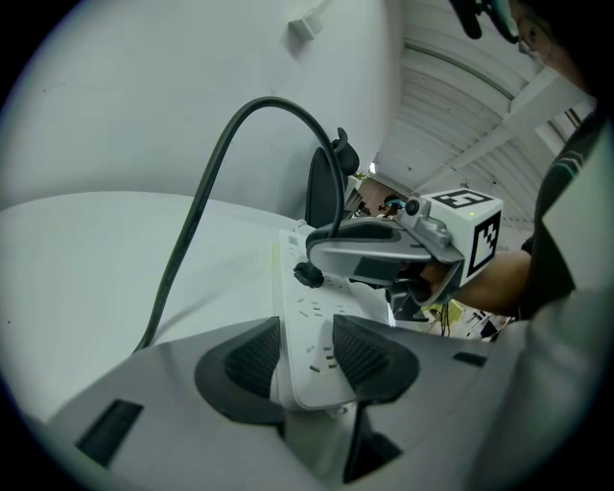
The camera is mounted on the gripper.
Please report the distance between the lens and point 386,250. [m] 0.106
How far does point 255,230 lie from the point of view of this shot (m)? 0.258
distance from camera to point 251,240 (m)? 0.227
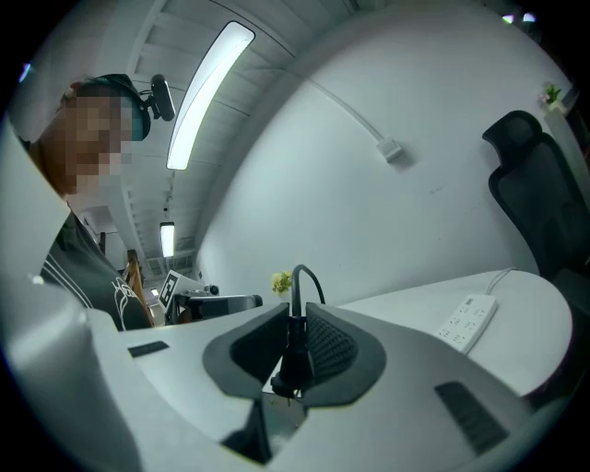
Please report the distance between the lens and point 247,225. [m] 1.330
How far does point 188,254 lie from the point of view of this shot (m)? 3.020
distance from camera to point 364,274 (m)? 0.693
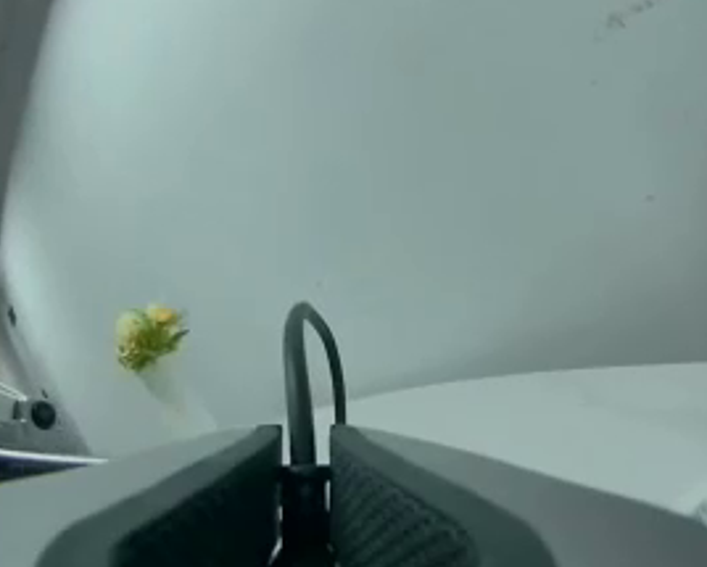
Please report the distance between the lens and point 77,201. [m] 1.201
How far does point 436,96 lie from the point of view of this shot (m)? 0.500
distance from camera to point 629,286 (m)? 0.459
